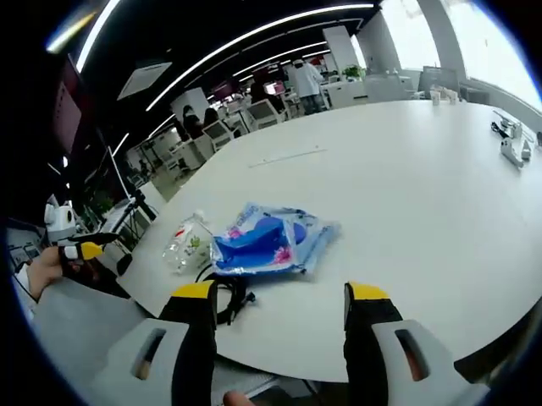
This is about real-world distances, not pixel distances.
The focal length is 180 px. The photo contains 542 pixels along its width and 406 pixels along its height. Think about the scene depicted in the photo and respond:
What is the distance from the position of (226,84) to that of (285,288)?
390.1 cm

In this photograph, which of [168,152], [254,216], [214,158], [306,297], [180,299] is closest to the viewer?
[180,299]

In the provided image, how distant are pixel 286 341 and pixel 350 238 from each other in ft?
0.594

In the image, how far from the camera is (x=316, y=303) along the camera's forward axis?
20.6 cm

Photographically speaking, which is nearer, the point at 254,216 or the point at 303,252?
the point at 303,252

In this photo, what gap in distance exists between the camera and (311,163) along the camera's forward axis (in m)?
0.502

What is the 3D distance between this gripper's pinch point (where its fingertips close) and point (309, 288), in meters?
0.121

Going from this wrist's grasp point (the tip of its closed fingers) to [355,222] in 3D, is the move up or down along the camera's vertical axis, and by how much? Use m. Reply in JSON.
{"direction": "up", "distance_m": 0.025}

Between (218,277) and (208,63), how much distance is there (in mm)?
5995

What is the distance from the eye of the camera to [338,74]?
13.556 ft

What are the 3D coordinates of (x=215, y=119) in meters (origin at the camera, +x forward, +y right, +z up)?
(2.749, -1.120, 1.512)

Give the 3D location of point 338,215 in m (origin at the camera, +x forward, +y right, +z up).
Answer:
(0.313, 0.108, -0.018)

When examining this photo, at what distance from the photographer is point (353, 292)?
0.086 meters

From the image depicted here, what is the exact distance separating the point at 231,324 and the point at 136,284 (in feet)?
1.271

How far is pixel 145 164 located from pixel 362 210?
6.318 meters

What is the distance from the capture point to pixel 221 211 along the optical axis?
1.569 ft

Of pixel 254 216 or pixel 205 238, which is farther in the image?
pixel 254 216

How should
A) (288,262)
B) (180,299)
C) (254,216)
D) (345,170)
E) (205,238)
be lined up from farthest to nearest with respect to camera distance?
(345,170)
(254,216)
(205,238)
(288,262)
(180,299)

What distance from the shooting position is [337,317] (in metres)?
0.180

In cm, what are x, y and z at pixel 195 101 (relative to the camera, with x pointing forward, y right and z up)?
(482.2, -284.9, 354.7)

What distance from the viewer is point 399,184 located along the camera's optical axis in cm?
30.5

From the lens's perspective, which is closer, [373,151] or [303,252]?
[303,252]

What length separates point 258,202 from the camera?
44.3cm

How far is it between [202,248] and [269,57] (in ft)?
20.095

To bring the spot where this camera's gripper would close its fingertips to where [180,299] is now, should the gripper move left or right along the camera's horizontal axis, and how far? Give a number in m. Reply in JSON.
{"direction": "left", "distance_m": 0.065}

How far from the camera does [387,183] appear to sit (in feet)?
1.054

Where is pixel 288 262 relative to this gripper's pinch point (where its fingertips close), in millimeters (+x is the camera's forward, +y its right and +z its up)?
(120, 2, -28)
